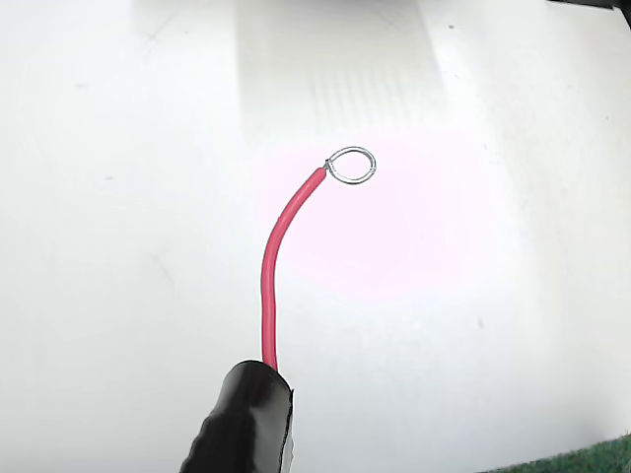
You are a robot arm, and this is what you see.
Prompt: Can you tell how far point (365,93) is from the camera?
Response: The depth of point (365,93) is 288mm.

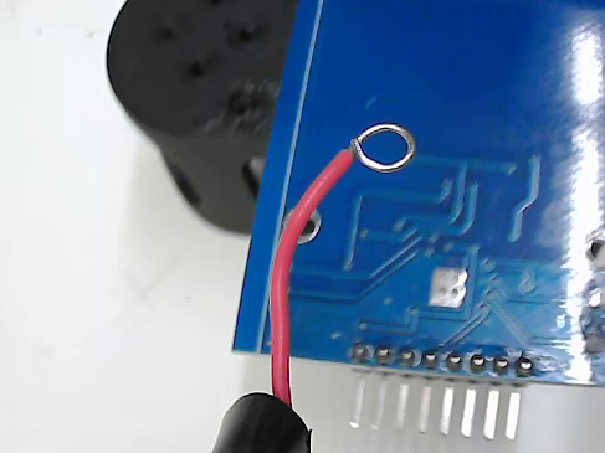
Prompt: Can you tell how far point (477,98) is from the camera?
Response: The depth of point (477,98) is 212mm.

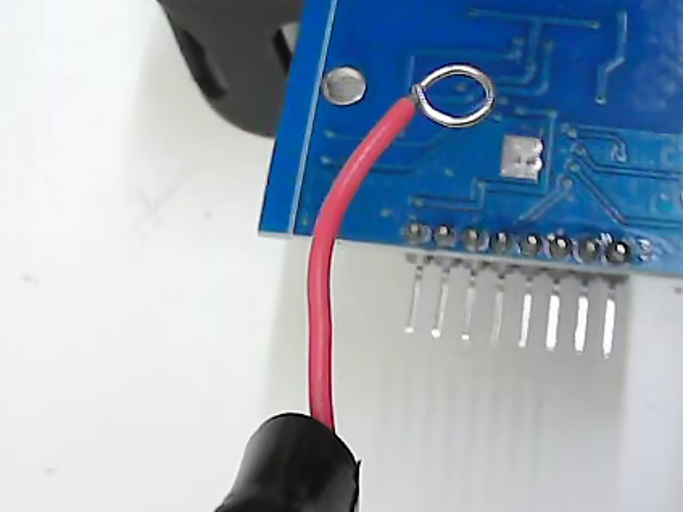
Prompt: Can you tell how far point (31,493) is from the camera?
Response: The depth of point (31,493) is 283mm.

